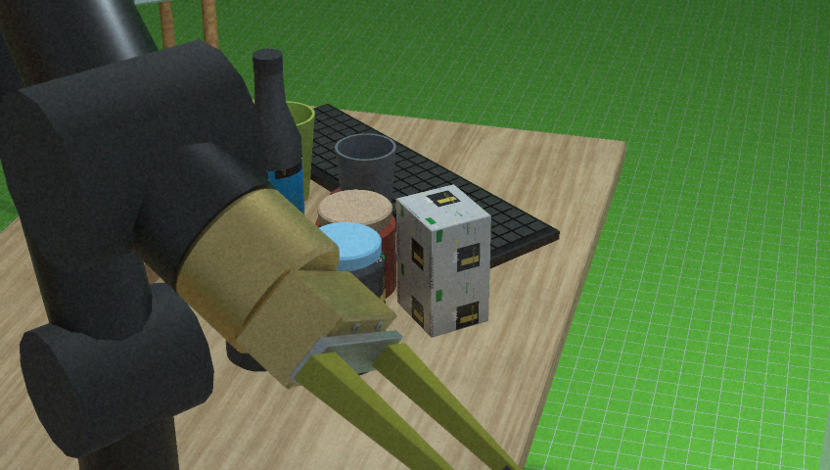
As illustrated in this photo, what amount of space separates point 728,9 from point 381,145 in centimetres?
261.6

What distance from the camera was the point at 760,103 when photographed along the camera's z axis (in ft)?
11.105

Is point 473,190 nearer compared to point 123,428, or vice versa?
point 123,428

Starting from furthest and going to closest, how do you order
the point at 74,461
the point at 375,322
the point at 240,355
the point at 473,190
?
the point at 473,190 → the point at 240,355 → the point at 74,461 → the point at 375,322

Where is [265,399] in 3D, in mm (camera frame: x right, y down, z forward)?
(-137, 151, 1310)

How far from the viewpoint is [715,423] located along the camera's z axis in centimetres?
229.6

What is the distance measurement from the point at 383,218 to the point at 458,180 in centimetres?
26.1

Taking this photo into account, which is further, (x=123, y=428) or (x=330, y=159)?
(x=330, y=159)

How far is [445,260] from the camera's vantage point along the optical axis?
53.59 inches

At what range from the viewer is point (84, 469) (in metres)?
1.041

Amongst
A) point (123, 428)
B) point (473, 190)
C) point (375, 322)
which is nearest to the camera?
point (375, 322)

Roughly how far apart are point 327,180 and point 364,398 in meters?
1.038

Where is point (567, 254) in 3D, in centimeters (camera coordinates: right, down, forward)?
(16.4, 2.1, 153.8)

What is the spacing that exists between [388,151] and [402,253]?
0.530 ft

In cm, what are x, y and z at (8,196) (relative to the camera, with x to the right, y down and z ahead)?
(-85.2, -8.1, 298.6)

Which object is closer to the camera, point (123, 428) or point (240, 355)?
point (123, 428)

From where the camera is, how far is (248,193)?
0.702 meters

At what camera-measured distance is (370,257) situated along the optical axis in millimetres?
1284

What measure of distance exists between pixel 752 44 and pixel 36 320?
8.753ft

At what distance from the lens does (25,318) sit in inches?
56.28

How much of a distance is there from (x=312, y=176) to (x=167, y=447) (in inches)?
26.86

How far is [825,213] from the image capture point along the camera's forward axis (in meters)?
2.907

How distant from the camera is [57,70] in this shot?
73.4cm
